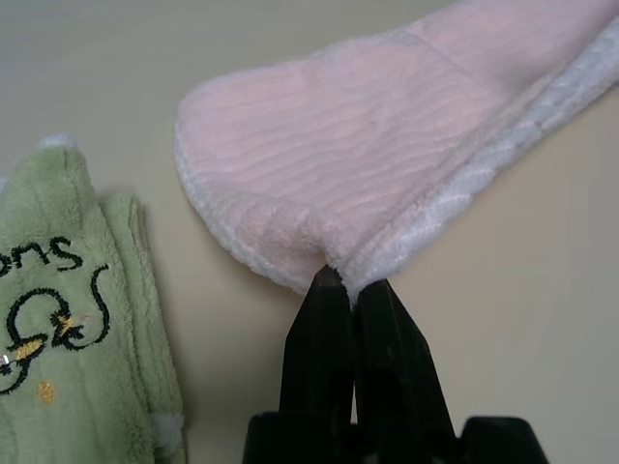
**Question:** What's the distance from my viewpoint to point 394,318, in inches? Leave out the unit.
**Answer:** 3.4

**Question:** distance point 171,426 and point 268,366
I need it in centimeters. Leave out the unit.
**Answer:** 4.3

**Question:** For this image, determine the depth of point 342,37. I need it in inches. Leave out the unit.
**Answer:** 11.9

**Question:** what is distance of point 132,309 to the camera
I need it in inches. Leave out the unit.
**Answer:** 6.0

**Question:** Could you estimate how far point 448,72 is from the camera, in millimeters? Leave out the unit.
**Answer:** 222

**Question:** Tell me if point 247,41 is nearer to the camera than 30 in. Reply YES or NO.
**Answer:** YES

